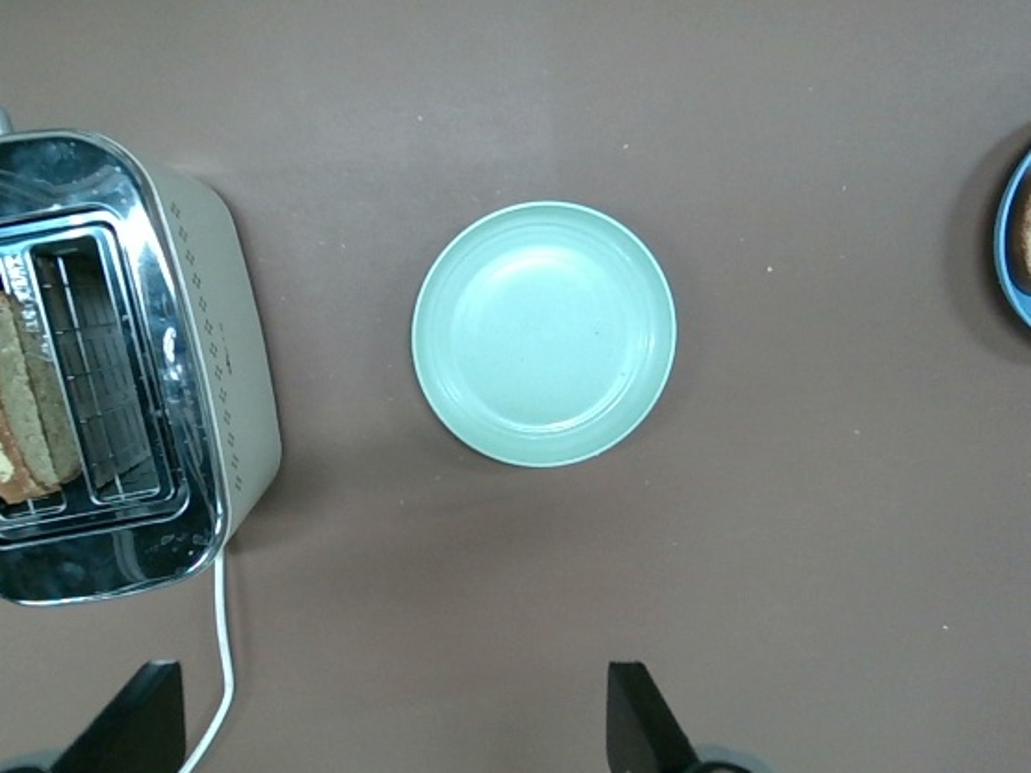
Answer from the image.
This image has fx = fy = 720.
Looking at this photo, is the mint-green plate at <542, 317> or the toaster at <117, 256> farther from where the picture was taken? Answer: I'd go with the mint-green plate.
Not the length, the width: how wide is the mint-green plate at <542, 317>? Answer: Probably around 20.0 cm.
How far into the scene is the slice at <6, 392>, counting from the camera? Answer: Looks like 33.6 cm.
